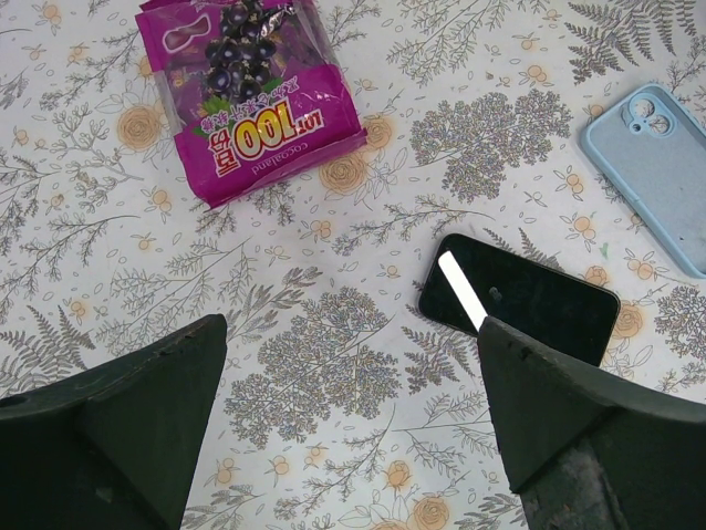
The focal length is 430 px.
**Is the point at [537, 451] at less than 7 in from the camera?
(A) No
(B) Yes**
B

**Tell me how far into the scene the purple snack packet near [248, 101] sits, measured from the camera.
(A) 3 in
(B) 7 in
(C) 5 in
(D) 11 in**
D

**Camera distance of the point at [593, 69]?
(A) 30 in
(B) 14 in**
B

**what depth is the point at [313, 257] at
(A) 14 in
(B) 3 in
(C) 6 in**
A

